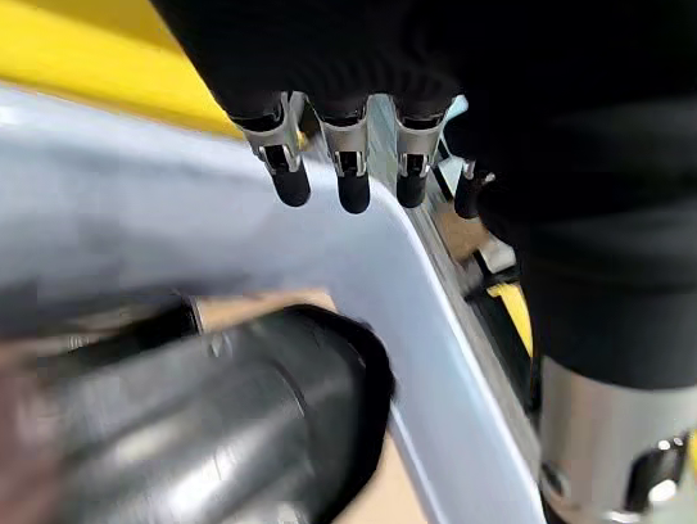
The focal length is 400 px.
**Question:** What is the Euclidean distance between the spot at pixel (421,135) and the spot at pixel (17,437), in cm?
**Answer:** 19.0

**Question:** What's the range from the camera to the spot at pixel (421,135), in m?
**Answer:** 0.155

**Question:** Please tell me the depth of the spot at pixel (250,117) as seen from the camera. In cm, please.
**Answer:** 11.7

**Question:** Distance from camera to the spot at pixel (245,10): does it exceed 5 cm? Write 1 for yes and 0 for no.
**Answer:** 1

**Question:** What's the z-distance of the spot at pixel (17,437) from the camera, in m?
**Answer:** 0.154

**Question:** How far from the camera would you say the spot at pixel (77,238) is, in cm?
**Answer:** 19.7

